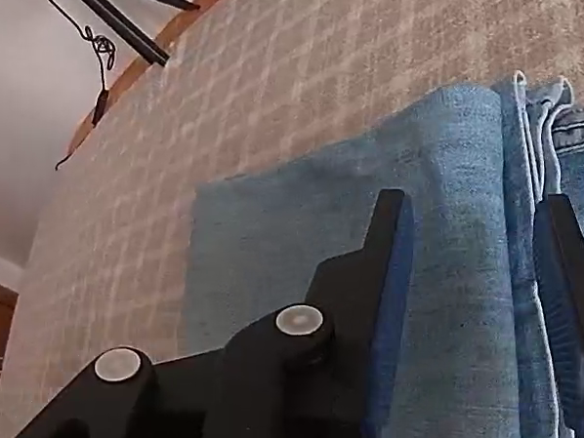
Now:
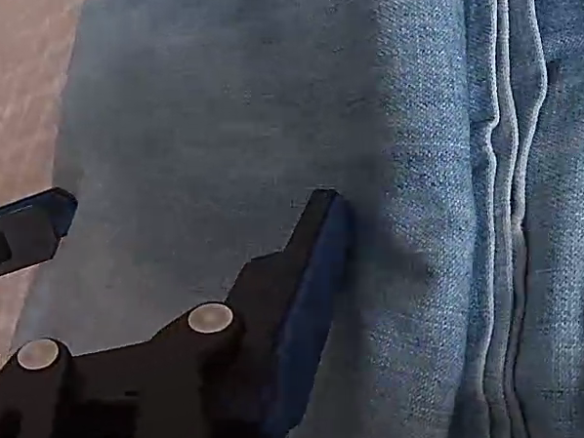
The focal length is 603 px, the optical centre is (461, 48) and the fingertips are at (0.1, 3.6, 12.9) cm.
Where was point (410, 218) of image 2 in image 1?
[469, 347]
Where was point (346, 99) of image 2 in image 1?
[422, 268]
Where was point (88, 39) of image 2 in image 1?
[203, 220]
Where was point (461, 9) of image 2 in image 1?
[502, 207]
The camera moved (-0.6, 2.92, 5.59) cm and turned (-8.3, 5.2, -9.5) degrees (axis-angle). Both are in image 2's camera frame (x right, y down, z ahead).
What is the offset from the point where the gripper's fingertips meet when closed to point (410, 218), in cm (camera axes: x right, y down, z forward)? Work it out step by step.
Same point in image 1: (469, 347)
Lens distortion: too large to triangulate
Estimated depth ≈ 9.6 cm
Right of the camera = (x − centre x) × depth / focal length = (410 − 461) × 9.6 / 603 = -0.8 cm
Down from the camera = (y − centre y) × depth / focal length = (218 − 48) × 9.6 / 603 = 2.7 cm
Offset = (right, down, depth) − fingertips = (-0.8, 2.7, 9.6) − (0.1, 3.6, 12.9) = (-0.9, -0.9, -3.3) cm
Between the fingers? maybe
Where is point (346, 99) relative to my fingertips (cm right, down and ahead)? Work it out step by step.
Same point in image 1: (422, 268)
Lens distortion: too large to triangulate
Estimated depth ≈ 11.3 cm
Right of the camera = (x − centre x) × depth / focal length = (346 − 461) × 11.3 / 603 = -2.2 cm
Down from the camera = (y − centre y) × depth / focal length = (99 − 48) × 11.3 / 603 = 1.0 cm
Offset = (right, down, depth) − fingertips = (-2.2, 1.0, 11.3) − (0.1, 3.6, 12.9) = (-2.3, -2.6, -1.6) cm
Between the fingers? no
